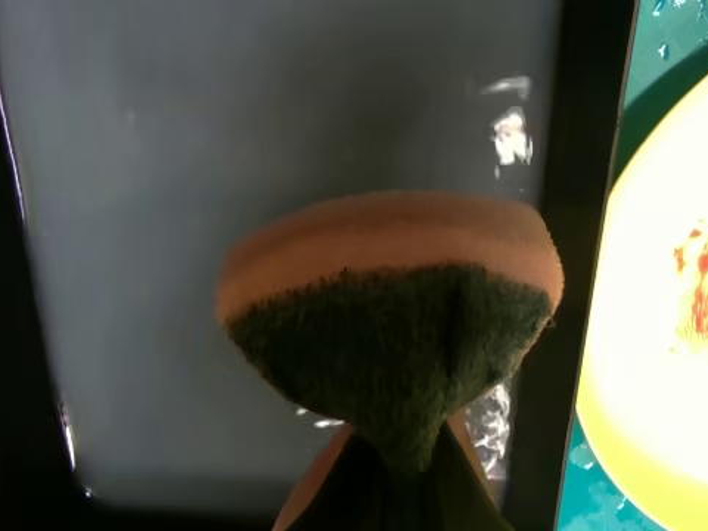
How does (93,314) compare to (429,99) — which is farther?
(93,314)

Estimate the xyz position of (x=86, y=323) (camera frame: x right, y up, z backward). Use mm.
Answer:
(-95, -21, -181)

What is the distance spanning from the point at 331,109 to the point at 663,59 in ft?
0.32

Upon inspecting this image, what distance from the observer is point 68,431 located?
0.643 feet

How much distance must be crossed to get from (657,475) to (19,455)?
0.734 feet

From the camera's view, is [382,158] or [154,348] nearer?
[382,158]

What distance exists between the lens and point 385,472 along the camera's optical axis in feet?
0.23

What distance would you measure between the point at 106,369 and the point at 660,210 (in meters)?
0.20

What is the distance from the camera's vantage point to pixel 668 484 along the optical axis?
0.510 ft

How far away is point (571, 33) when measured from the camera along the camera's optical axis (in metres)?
0.13

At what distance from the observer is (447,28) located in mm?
134

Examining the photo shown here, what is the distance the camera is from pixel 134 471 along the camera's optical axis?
199mm

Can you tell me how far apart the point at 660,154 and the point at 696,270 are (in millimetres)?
40

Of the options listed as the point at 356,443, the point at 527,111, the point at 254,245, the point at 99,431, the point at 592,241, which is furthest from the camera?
the point at 99,431

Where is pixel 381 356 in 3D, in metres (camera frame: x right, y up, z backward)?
(0.004, -0.012, -0.066)

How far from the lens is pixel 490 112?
0.14 m

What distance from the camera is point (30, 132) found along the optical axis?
163 mm
